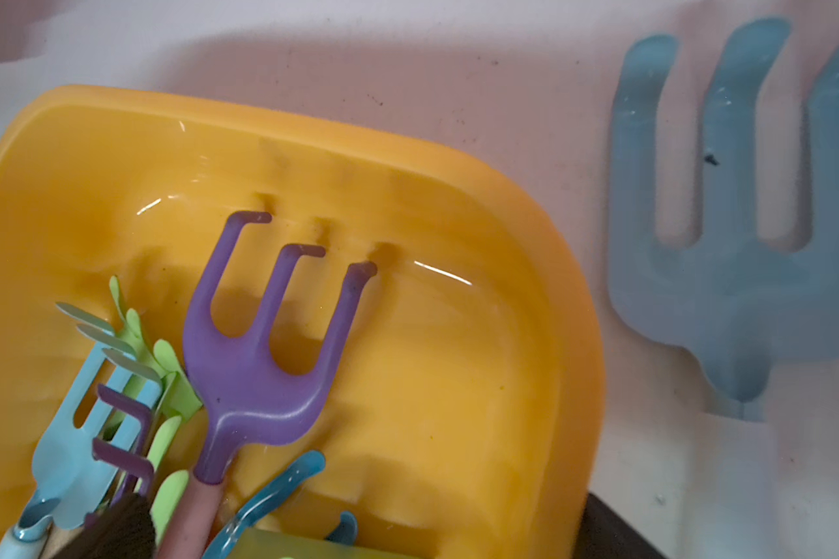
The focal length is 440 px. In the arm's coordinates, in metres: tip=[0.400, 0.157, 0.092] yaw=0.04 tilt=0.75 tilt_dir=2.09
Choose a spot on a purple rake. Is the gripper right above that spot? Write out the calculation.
Purple rake: at (261, 366)
Spot straight below the gripper: (446, 450)
Offset right in the picture: about -0.063 m
Offset up in the picture: about 0.029 m
Picture right, in the arm's axes = (cos(yaw), sin(yaw)) = (cos(0.04), sin(0.04)) = (0.999, 0.040)
Picture up, in the arm's axes = (-sin(yaw), cos(yaw)) = (-0.040, 0.999)
Move = offset right * picture right + offset up * picture up = -0.063 * (0.999, 0.040) + 0.029 * (-0.040, 0.999) = (-0.064, 0.026) m
New position = tip + move = (0.400, 0.157) + (-0.064, 0.026) = (0.336, 0.183) m
Distance to move = sqrt((-0.064)^2 + 0.026^2) = 0.069 m
Lined up (within 0.02 m)? 0.069 >= 0.02, so no
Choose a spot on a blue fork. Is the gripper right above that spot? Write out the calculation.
Blue fork: at (738, 284)
Spot straight below the gripper: (446, 450)
Offset right in the picture: about 0.091 m
Offset up in the picture: about 0.053 m
Picture right, in the arm's axes = (cos(yaw), sin(yaw)) = (cos(0.04), sin(0.04)) = (0.999, 0.040)
Picture up, in the arm's axes = (-sin(yaw), cos(yaw)) = (-0.040, 0.999)
Move = offset right * picture right + offset up * picture up = 0.091 * (0.999, 0.040) + 0.053 * (-0.040, 0.999) = (0.089, 0.057) m
New position = tip + move = (0.400, 0.157) + (0.089, 0.057) = (0.489, 0.214) m
Distance to move = sqrt(0.089^2 + 0.057^2) = 0.106 m
Lined up (within 0.02 m)? 0.106 >= 0.02, so no
